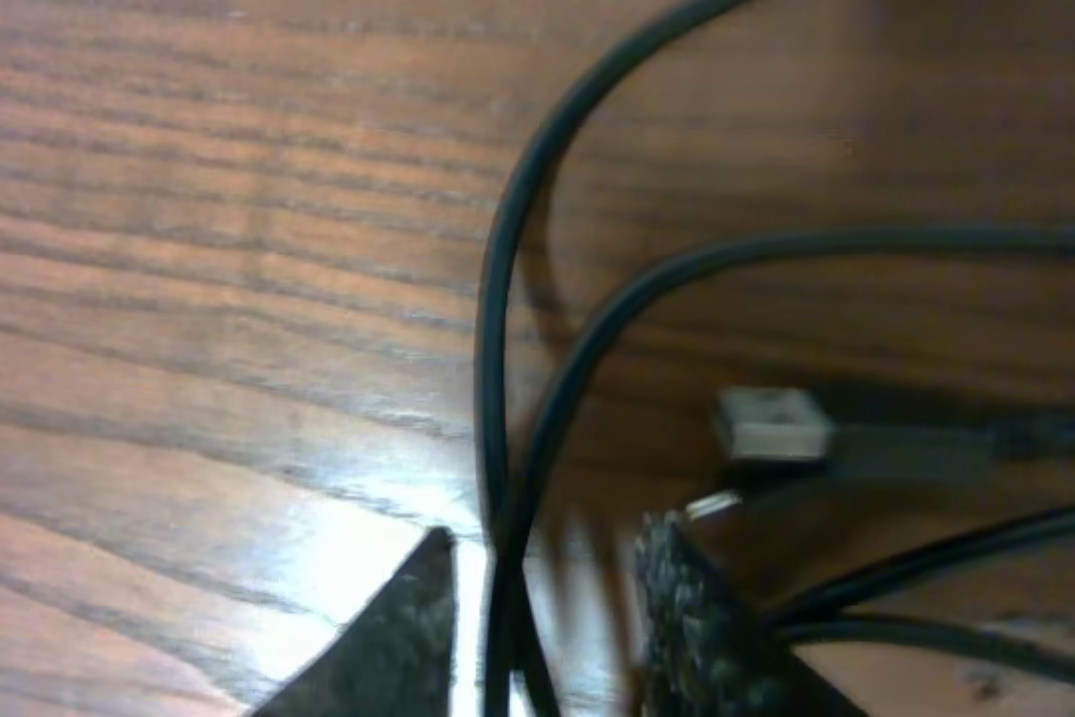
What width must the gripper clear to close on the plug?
1.5 cm
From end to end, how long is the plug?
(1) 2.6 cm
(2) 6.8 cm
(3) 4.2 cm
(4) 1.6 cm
(3) 4.2 cm
